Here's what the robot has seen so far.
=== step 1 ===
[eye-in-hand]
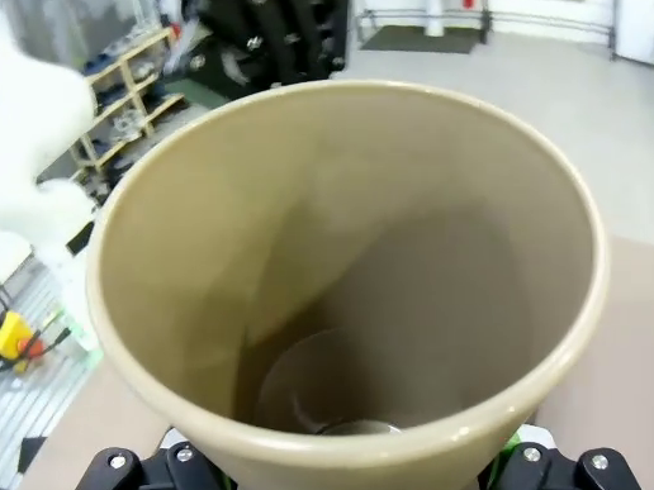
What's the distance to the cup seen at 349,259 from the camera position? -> Roughly 13.4cm.
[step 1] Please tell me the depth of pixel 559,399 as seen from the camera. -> Close to 34.2cm.
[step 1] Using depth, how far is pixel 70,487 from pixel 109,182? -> That's roughly 258.0cm.
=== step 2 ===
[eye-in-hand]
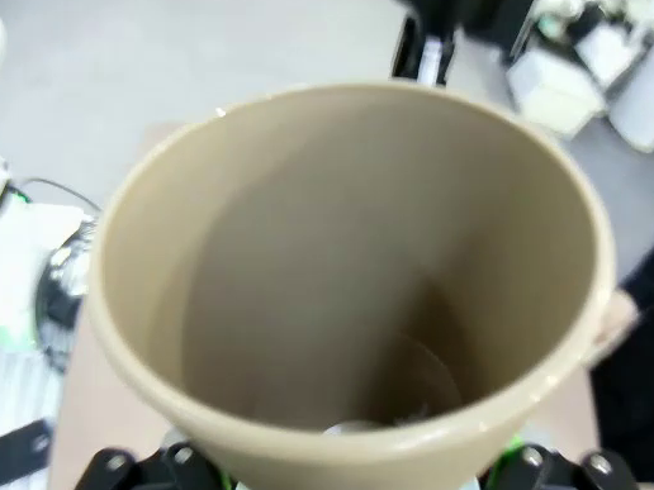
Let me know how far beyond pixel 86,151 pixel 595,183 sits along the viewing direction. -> Depth difference is 45.2cm.
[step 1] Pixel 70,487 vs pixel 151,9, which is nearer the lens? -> That's pixel 70,487.
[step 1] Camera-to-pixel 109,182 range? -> Roughly 261.6cm.
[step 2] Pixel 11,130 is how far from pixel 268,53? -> About 129.3cm, straight-line.
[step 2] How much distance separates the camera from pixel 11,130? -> Approximately 165.9cm.
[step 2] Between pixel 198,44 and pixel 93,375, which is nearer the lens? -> The nearer one is pixel 93,375.
